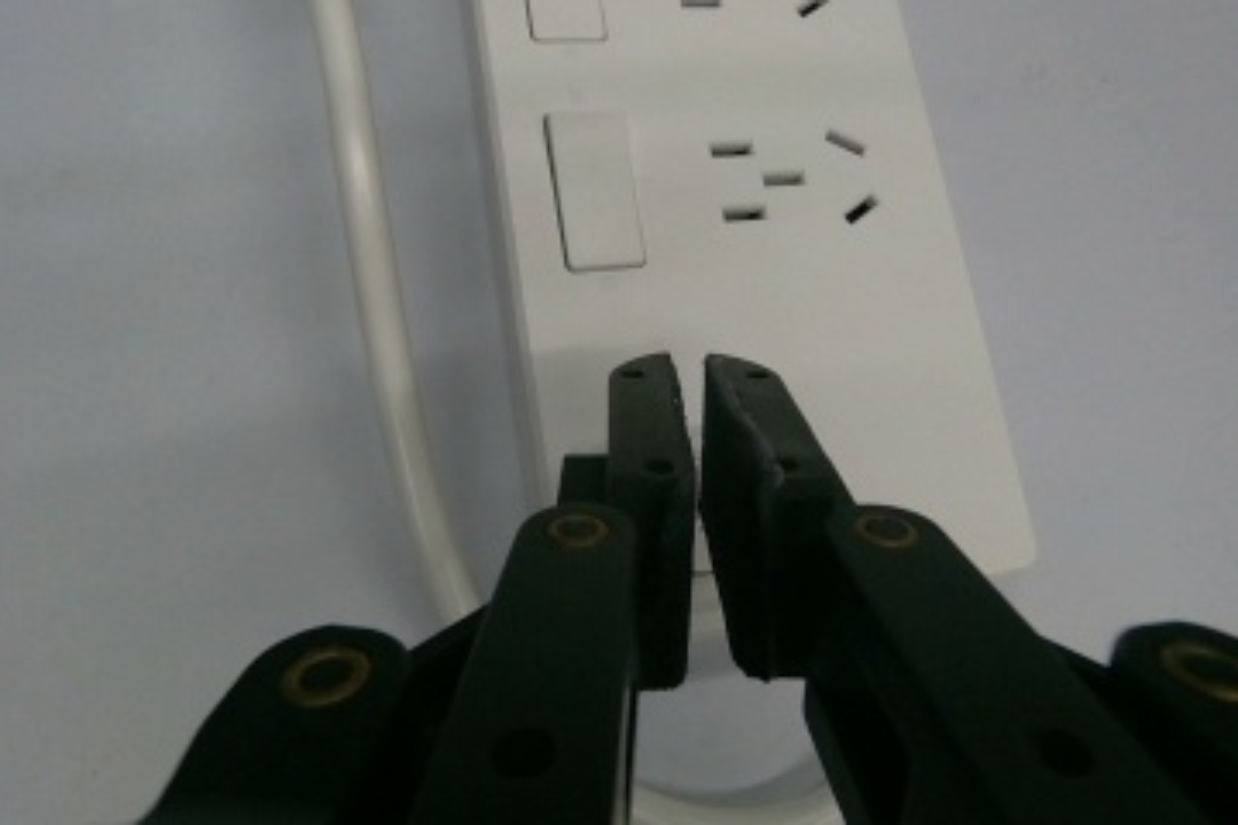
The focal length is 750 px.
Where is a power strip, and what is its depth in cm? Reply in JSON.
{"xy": [723, 221], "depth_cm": 13.2}
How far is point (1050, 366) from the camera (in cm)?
16.8
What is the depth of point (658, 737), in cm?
13.6
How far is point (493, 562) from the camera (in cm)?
13.7
